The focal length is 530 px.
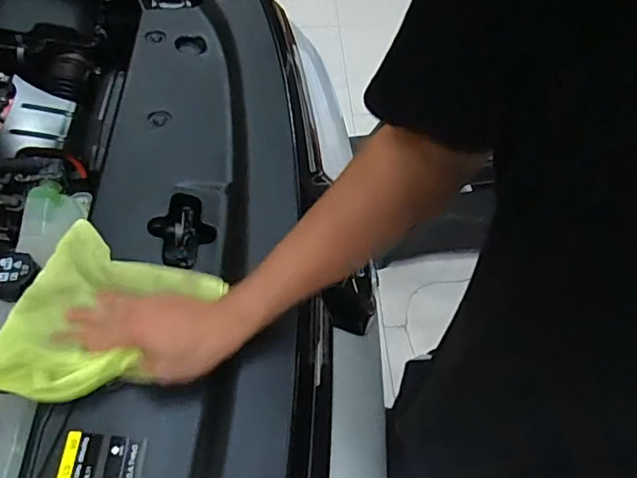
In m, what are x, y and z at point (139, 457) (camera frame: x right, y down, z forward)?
(-0.160, 0.194, 0.461)

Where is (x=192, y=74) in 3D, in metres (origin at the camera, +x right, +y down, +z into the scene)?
(-0.192, -0.250, 0.792)

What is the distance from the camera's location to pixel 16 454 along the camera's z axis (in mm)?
484

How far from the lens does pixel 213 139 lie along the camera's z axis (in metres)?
0.755

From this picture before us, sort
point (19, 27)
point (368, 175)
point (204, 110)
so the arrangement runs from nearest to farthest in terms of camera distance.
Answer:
point (368, 175) → point (204, 110) → point (19, 27)

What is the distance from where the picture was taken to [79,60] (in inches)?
37.46

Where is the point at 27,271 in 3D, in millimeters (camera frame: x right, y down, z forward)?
(-325, 36, 569)

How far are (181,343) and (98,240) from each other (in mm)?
155

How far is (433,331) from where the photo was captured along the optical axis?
5.060 ft

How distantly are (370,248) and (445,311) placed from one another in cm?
115.7

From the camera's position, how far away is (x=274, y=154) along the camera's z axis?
0.990 m

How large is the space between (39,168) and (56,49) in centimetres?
36.7

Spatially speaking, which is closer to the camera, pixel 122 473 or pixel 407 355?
pixel 122 473

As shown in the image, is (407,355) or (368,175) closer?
(368,175)

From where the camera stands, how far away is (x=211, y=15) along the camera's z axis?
838 millimetres

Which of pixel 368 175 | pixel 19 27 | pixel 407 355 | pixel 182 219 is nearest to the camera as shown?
pixel 368 175

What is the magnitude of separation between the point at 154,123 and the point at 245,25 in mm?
283

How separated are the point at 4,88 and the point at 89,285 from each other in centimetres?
51.4

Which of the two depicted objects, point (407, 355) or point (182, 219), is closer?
point (182, 219)

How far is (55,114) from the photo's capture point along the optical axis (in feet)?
2.674

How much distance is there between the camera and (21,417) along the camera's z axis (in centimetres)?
49.9

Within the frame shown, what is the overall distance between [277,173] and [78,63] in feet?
1.382

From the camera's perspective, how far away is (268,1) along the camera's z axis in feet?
2.923
